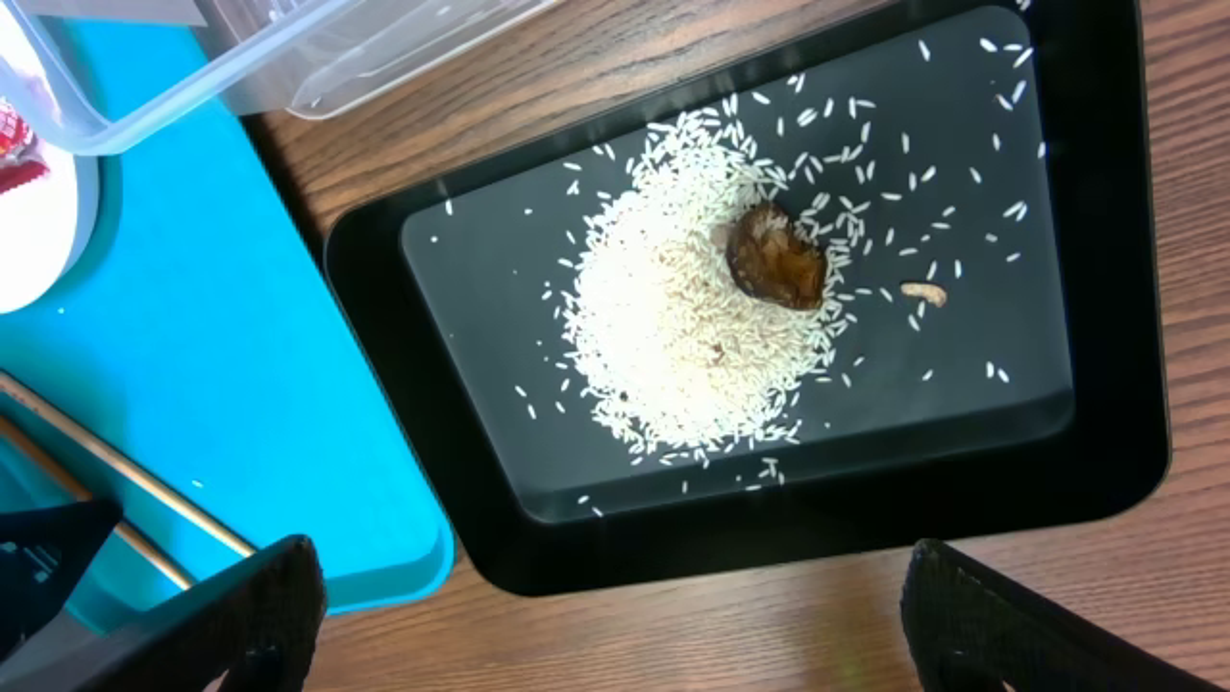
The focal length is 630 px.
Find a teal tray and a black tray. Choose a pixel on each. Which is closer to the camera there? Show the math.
Teal tray: at (185, 345), depth ~ 31.9 cm
Black tray: at (971, 462), depth ~ 25.7 cm
Comparison: 25.7 < 31.9
Closer to the camera: black tray
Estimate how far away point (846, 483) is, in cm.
27.3
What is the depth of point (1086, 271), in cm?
21.7
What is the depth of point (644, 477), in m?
0.297
